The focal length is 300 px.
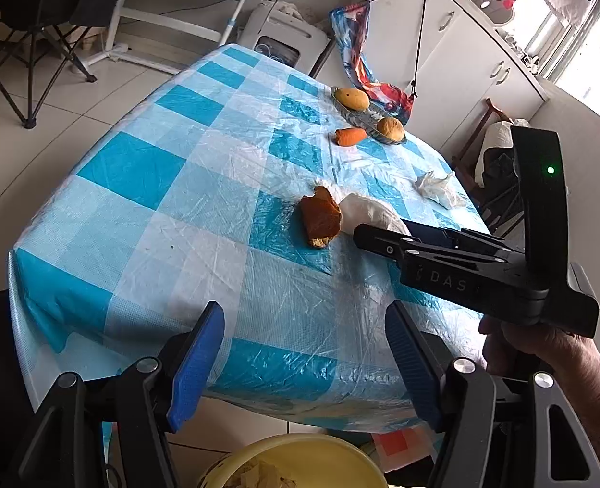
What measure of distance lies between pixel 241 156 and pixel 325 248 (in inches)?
3.78

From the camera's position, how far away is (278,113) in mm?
311

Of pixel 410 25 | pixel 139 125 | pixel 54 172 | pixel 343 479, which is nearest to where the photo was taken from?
pixel 139 125

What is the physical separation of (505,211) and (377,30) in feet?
3.20

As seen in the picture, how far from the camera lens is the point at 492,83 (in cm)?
112.3

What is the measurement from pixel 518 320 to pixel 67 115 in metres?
1.15

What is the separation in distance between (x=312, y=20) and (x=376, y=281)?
135.8 cm

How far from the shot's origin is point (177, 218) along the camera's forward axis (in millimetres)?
151

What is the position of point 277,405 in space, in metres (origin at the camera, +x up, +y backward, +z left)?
(-0.088, -0.145, 0.012)

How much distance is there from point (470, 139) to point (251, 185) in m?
1.60

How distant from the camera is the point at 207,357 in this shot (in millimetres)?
99

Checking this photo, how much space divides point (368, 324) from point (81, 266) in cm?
15.5

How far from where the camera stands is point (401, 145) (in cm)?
46.1

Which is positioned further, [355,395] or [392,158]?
[392,158]

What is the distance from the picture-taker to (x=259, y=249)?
16.6 cm

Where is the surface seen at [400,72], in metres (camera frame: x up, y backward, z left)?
(0.777, -1.135, -0.459)

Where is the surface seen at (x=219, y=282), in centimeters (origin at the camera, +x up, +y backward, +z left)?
(-1.9, -13.9, 3.9)

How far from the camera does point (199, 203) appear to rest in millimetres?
166

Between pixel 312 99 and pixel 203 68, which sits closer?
pixel 203 68

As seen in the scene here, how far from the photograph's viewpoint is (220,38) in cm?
104.0

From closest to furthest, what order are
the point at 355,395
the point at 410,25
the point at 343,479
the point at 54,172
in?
1. the point at 355,395
2. the point at 343,479
3. the point at 54,172
4. the point at 410,25

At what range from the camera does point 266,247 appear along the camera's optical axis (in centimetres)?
17.0
